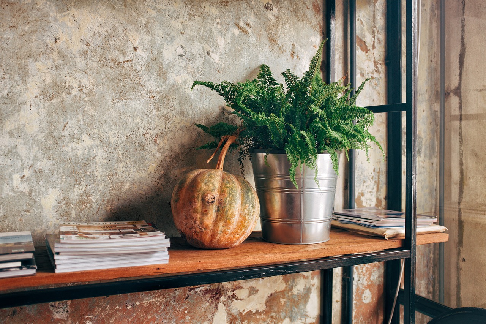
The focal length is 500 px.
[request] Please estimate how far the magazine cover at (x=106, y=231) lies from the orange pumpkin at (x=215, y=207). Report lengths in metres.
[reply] 0.254 m
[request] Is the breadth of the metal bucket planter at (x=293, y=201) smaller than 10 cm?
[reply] No
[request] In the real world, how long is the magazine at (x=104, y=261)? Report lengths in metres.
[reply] 0.247 m
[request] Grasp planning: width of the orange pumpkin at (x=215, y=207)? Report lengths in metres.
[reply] 0.212 m
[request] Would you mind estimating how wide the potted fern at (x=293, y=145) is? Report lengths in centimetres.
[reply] 44.9 cm
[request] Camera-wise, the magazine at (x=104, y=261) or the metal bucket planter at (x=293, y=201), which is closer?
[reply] The magazine
